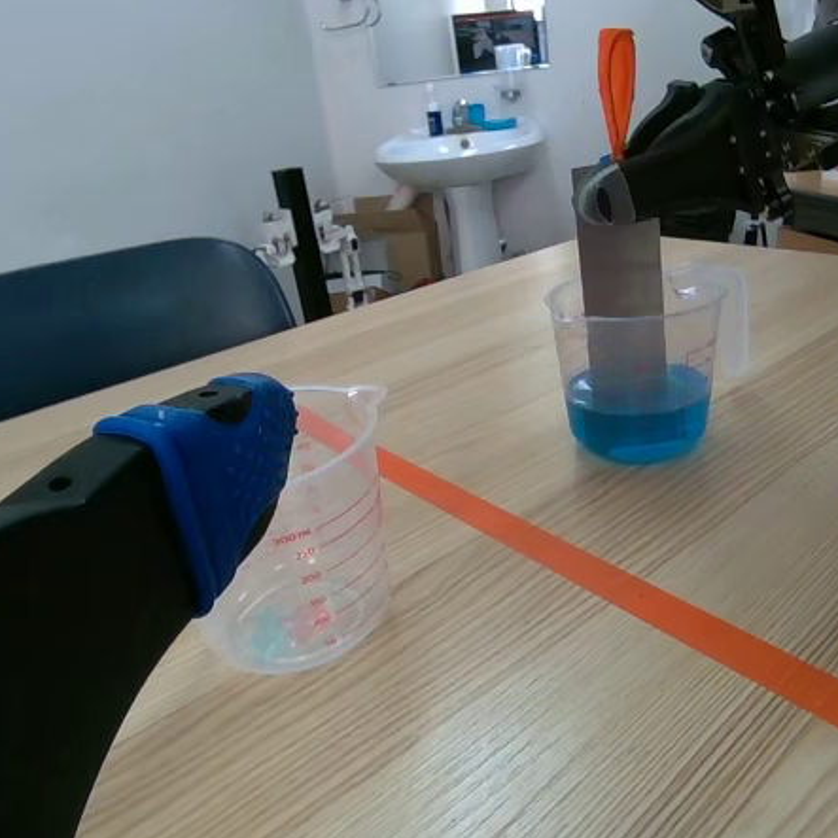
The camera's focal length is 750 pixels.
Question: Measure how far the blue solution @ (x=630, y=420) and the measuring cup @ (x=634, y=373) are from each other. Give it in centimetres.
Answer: I get 2.8 cm.

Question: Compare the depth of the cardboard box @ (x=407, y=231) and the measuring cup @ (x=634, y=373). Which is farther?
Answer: The cardboard box is more distant.

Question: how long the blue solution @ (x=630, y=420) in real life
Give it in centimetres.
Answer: close to 7.4 cm

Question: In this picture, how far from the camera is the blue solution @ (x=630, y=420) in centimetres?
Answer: It's about 39.0 cm away.

